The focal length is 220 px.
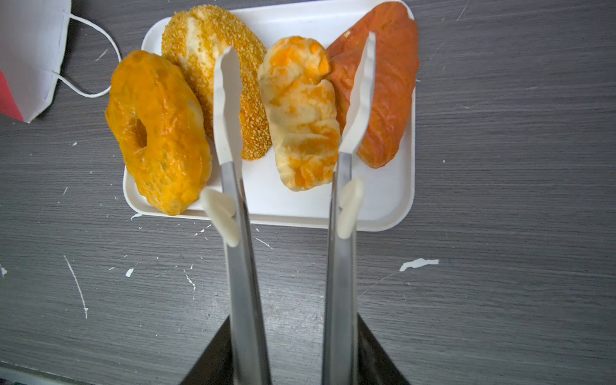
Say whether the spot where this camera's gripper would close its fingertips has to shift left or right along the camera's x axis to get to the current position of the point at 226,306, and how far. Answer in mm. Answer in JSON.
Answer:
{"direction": "left", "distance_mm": 68}

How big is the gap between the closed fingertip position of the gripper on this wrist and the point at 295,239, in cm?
12.4

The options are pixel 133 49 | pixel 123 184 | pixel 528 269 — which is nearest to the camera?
pixel 528 269

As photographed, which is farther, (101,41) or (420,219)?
(101,41)

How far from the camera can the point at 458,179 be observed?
0.198 m

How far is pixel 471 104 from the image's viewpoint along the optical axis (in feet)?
0.667

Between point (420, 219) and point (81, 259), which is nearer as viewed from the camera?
point (420, 219)

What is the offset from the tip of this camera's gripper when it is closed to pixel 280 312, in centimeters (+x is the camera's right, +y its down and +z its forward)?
(-1.3, 5.8, 11.8)

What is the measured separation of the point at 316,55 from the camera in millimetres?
163

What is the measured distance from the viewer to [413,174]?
0.633 feet

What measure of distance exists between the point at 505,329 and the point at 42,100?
0.572 metres

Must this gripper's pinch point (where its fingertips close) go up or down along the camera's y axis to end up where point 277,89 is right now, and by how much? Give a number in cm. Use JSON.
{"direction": "up", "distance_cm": 12.4}

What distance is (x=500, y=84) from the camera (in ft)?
0.659

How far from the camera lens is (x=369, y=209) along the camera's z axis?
207mm

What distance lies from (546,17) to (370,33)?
21.3 centimetres

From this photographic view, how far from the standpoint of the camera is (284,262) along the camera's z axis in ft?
0.712

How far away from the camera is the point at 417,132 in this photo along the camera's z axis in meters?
0.209

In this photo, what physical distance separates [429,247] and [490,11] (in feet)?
0.730

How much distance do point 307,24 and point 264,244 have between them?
0.229 metres

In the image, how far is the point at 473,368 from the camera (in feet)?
0.592

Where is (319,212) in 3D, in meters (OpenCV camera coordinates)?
(0.024, 0.017, 0.215)

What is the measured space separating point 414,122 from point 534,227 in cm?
13.0

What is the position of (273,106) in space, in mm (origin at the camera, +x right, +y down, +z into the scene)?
(-16, -64, 166)

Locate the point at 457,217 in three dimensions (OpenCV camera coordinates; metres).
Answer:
(0.147, 0.020, 0.195)

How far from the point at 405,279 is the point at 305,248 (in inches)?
3.75

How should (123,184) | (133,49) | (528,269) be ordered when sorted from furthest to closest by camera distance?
(133,49), (123,184), (528,269)

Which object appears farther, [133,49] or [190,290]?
[133,49]
